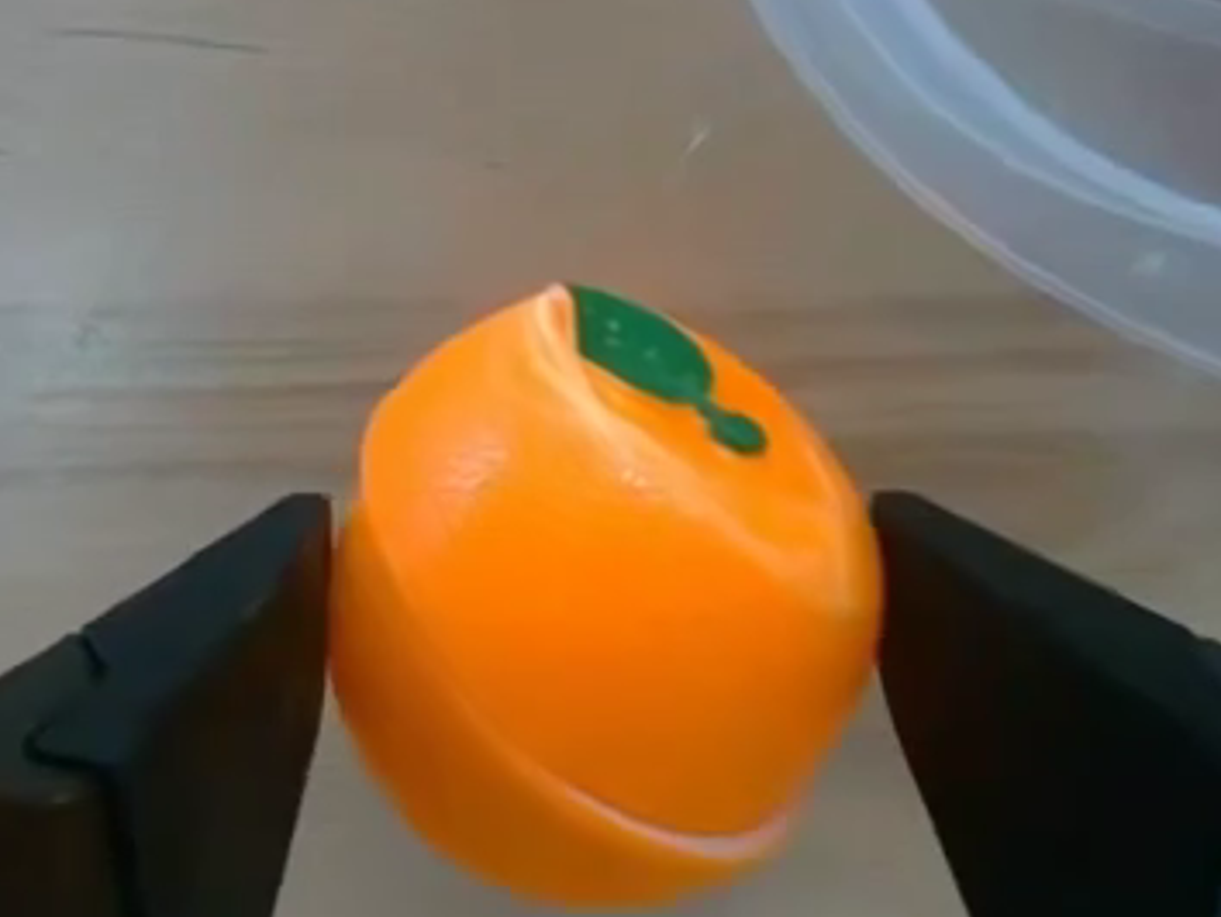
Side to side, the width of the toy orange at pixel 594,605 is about 4.8 cm.
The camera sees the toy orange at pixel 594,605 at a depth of 9.1 cm.
